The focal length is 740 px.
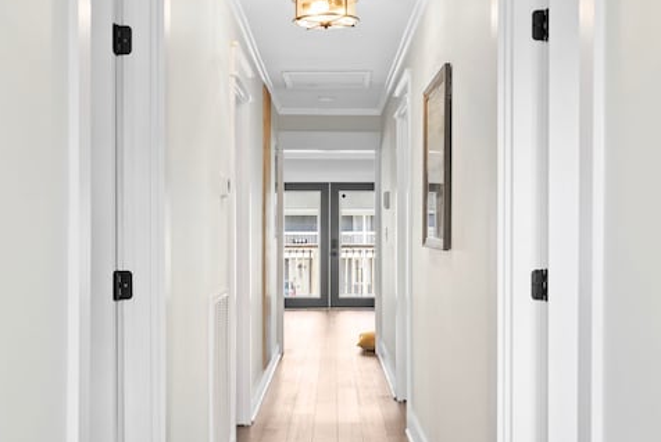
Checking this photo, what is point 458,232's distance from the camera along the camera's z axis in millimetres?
2989

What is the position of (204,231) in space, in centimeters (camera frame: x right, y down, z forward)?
(-54, 5, 319)

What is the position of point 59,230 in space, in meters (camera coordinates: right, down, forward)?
(-0.52, 0.02, 1.41)

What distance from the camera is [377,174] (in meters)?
8.02

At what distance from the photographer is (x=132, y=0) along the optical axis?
93.4 inches

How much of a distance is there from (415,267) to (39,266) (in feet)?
10.9

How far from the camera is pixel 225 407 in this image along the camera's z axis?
3.77m

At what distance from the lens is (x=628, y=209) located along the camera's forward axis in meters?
1.32

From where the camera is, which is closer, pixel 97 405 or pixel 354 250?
pixel 97 405

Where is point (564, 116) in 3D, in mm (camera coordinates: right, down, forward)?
(681, -305, 2163)

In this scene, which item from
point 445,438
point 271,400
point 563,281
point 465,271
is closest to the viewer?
point 563,281

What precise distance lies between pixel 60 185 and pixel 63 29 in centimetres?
30

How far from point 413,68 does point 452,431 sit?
92.8 inches

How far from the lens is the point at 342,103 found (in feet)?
24.1

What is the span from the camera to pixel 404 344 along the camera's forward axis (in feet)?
17.8

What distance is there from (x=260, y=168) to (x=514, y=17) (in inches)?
149

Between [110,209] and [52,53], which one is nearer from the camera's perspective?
[52,53]

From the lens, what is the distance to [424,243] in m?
3.87

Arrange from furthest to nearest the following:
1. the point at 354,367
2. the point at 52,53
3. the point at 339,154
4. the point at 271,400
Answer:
the point at 339,154 → the point at 354,367 → the point at 271,400 → the point at 52,53

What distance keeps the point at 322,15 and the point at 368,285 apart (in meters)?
9.00

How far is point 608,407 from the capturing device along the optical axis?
139cm

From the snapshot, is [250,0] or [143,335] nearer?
[143,335]

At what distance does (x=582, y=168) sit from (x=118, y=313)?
5.09 feet
